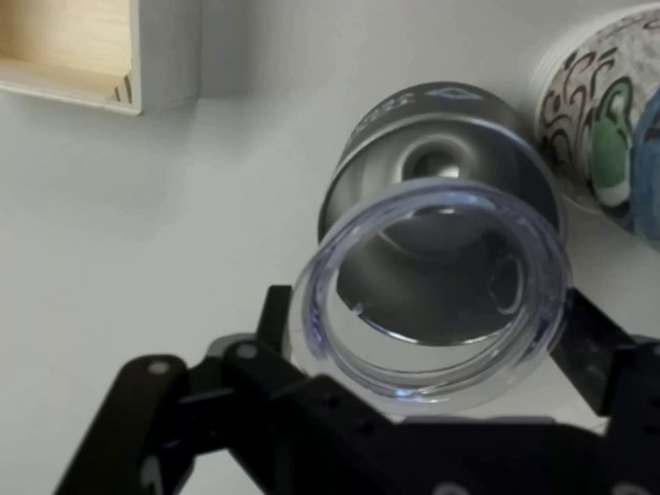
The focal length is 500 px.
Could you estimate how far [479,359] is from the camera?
16.4 centimetres

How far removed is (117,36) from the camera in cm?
26.5

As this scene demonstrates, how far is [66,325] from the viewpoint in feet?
1.18

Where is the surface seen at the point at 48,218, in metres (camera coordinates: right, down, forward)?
(-0.182, -0.018, 0.324)

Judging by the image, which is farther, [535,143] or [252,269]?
[252,269]

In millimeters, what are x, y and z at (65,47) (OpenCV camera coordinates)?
(-144, -109, 272)

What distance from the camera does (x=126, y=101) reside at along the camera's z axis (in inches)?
8.53

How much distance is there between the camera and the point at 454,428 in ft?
0.31

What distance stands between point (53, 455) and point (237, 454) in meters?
0.39

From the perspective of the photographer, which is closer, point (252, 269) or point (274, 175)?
point (274, 175)

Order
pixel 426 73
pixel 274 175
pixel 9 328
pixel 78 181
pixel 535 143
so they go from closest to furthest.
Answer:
pixel 535 143 → pixel 426 73 → pixel 274 175 → pixel 78 181 → pixel 9 328

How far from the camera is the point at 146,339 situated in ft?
1.16

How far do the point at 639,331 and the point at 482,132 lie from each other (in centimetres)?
19.8

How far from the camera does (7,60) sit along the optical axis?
0.884ft

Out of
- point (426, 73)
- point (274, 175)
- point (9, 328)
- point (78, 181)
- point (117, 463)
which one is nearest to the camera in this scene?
point (117, 463)

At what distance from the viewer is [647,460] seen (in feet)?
0.25

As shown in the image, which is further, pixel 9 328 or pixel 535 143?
pixel 9 328

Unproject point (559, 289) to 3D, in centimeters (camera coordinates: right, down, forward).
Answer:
(6.7, 1.2, 14.8)

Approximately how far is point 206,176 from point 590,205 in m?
0.20

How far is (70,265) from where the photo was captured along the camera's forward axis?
33.6 centimetres

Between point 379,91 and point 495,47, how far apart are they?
0.189 ft

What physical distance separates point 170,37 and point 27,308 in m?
0.24

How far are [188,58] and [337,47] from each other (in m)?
0.07
